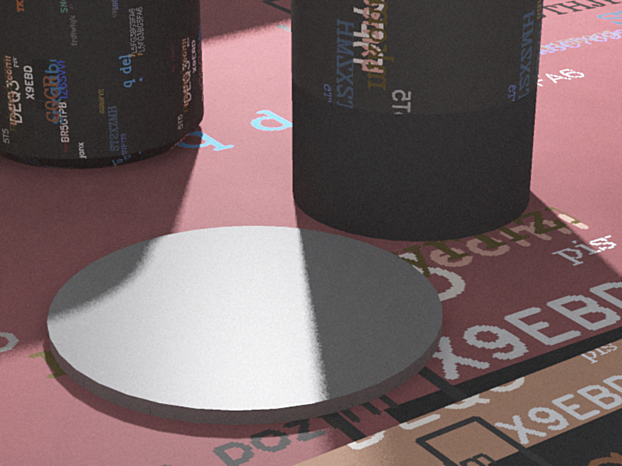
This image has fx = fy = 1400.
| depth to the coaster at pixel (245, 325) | 0.36 metres |
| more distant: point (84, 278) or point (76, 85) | point (76, 85) |
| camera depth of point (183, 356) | 0.35 metres |
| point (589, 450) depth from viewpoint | 0.21 metres |
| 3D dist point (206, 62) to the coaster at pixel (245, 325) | 0.24 metres |
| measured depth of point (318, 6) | 0.40 metres |
